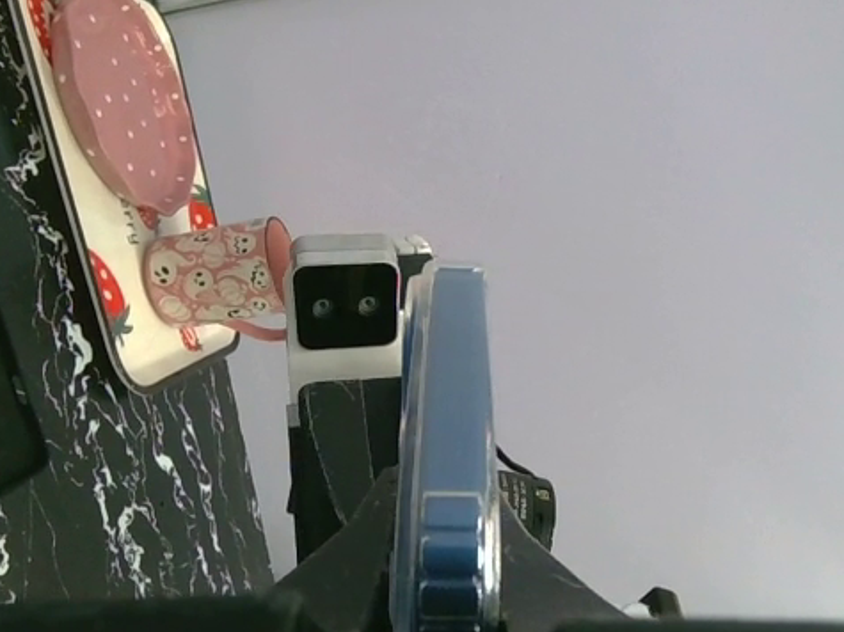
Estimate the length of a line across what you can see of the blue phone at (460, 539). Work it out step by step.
True size ≈ 1.2 cm
Edges: (395, 539), (498, 539)
Apparent size = 498 − 395 = 103 px
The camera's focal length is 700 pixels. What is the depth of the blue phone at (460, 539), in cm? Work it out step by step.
Distance = focal length × true size ÷ apparent size = 700 × 1.2 ÷ 103 = 8.2 cm
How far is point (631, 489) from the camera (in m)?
0.848
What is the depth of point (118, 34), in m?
0.607
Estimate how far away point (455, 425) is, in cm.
8.8
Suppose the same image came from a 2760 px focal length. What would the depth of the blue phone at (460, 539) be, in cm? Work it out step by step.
Distance = focal length × true size ÷ apparent size = 2760 × 1.2 ÷ 103 = 32.2 cm
